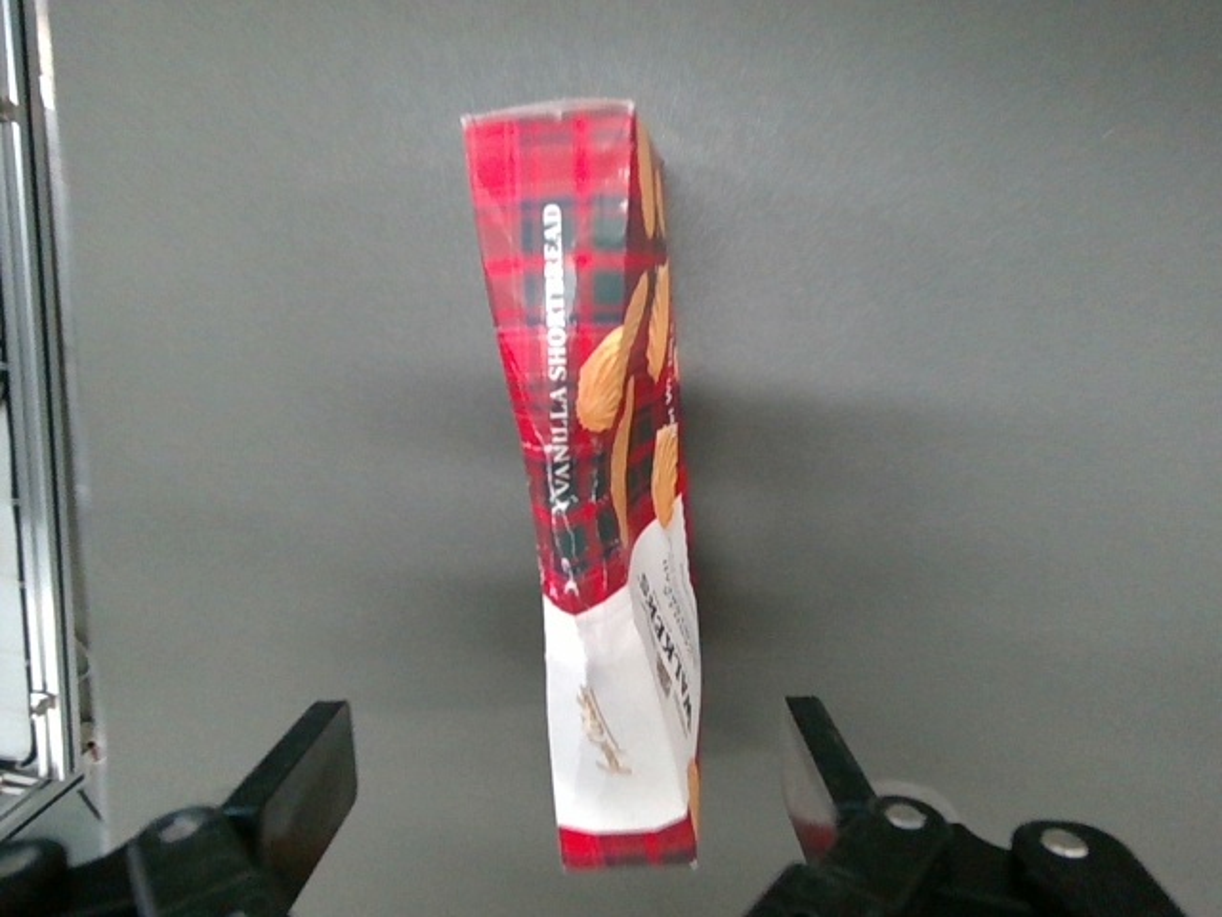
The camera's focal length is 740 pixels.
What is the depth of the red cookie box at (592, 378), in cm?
19.9
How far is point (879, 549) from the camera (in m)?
0.294
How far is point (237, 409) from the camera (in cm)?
30.3
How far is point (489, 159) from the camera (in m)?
0.171
